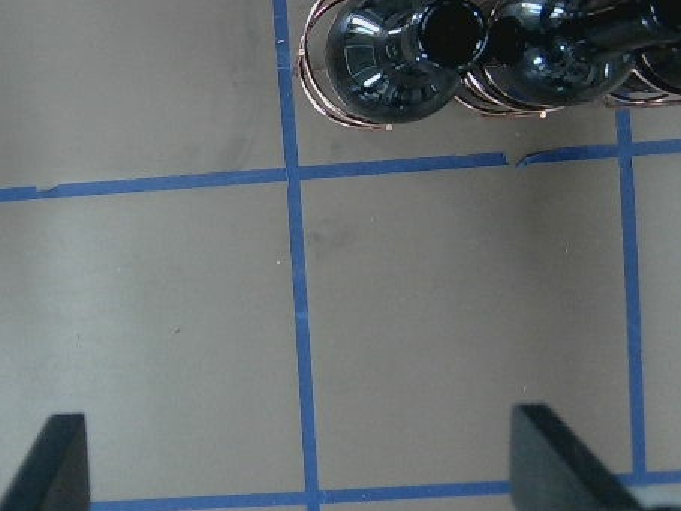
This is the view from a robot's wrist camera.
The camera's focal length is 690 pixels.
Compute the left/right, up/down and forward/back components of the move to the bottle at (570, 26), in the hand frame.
13.6cm right, 10.8cm up, 16.3cm forward
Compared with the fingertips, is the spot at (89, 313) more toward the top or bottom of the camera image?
top
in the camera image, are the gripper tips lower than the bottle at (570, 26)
yes
